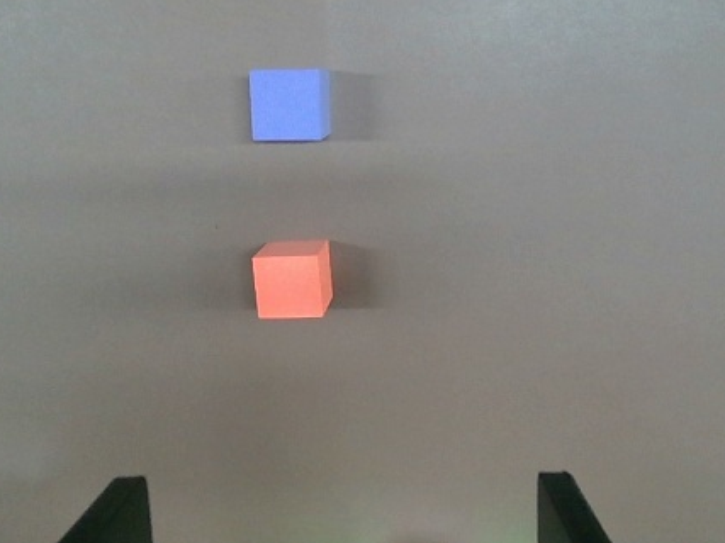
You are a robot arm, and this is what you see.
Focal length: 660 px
If I want the jaws centered on the blue block near x=291, y=99 vertically in the wrist view, how far up or down do I go in cm?
Answer: 13.8 cm up
teleop check: sideways distance from claw to the blue block near x=291, y=99 in cm?
Answer: 6.8 cm left
Compute the depth of the blue block near x=291, y=99 in camera coordinates. Measure in cm.
Answer: about 56.3 cm
Tell me the sideways distance I'd have to cover to line up with the orange block near x=291, y=268. Measure in cm.
Answer: 7.4 cm left
How far is it, along the gripper's heading, from the fingertips to the orange block near x=291, y=268 in cm?
Answer: about 44.0 cm
